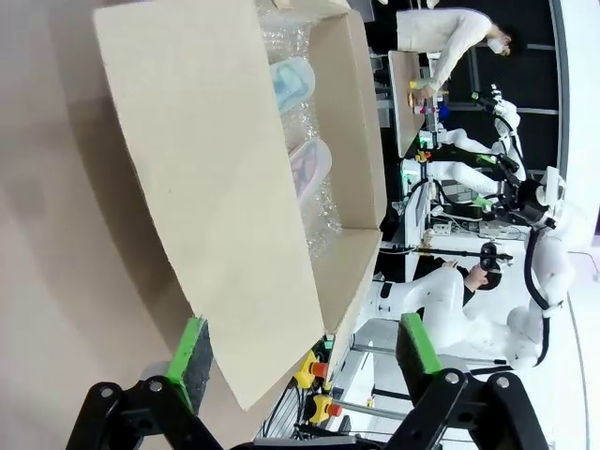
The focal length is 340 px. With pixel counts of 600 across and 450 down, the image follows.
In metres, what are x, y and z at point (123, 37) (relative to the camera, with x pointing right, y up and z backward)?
(-0.102, 0.111, -0.156)

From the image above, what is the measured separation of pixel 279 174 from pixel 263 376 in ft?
0.61

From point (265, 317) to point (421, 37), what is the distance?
84.51 inches

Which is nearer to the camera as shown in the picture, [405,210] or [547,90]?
[405,210]

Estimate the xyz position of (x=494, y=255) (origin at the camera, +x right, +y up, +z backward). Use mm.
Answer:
(1174, -153, -1815)

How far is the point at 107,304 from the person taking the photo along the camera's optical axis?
0.769 feet

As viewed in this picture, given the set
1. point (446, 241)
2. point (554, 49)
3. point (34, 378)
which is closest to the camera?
point (34, 378)

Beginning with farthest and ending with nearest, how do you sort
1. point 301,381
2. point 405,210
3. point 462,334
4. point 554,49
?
point 554,49 → point 405,210 → point 462,334 → point 301,381

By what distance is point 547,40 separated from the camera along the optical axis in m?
2.94

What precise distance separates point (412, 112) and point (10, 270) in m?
2.36

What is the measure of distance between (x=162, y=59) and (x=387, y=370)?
2.94 m

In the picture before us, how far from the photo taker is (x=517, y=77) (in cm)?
344.1

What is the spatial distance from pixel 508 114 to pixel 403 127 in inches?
28.52

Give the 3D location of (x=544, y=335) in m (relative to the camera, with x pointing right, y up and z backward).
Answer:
(0.659, -0.283, -0.717)

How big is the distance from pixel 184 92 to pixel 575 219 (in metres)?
0.80

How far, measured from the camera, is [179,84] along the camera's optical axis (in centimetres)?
19.2

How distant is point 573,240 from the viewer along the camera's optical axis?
608 mm

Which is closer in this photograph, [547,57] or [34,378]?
[34,378]

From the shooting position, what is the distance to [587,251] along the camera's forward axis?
3.44 metres

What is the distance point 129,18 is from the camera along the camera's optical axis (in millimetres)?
155

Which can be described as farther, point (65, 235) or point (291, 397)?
point (291, 397)

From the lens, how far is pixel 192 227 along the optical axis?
217mm

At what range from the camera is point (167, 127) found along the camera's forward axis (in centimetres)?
19.1
